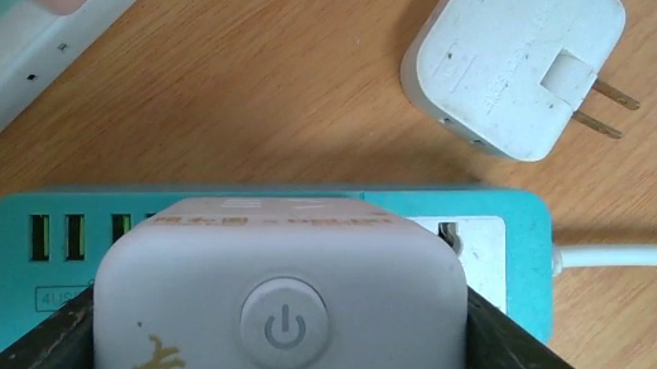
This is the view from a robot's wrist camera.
Operator: Is the white adapter seen at column 503, row 63 beyond where the jaws end up after a 4 in advance along their pointing direction? Return a boolean.
Robot: False
Operator: Left or right of the claw is the white adapter seen at column 503, row 63?
Robot: Right
Operator: In the wrist camera, up or down from the end effector centerline, how far is the white adapter seen at column 503, row 63?
Robot: 1.0 in up
